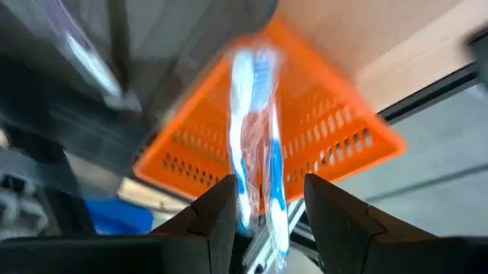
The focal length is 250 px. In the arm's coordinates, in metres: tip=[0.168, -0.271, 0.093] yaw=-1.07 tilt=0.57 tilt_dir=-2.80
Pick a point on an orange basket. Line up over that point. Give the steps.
Orange basket: pixel (335, 130)
Where the gripper would land: (274, 60)
Error right in the image ≈ 0.048 m
Error up in the image ≈ -0.041 m
Image right, in the arm's axes = (cos(yaw), sin(yaw)) = (cos(-1.07), sin(-1.07)) = (0.480, -0.877)
Image up, in the arm's axes = (-sin(yaw), cos(yaw)) = (0.877, 0.480)
Move = error right × image right + error up × image up = 0.048 × (0.480, -0.877) + (-0.041) × (0.877, 0.480) = (-0.013, -0.062) m
Goal = tip + move = (0.168, -0.271) + (-0.013, -0.062) = (0.155, -0.333) m
Distance to move = √((-0.013)² + (-0.062)²) = 0.063 m
Lined up before the move (within 0.02 m)? 0.063 ≥ 0.02, so no
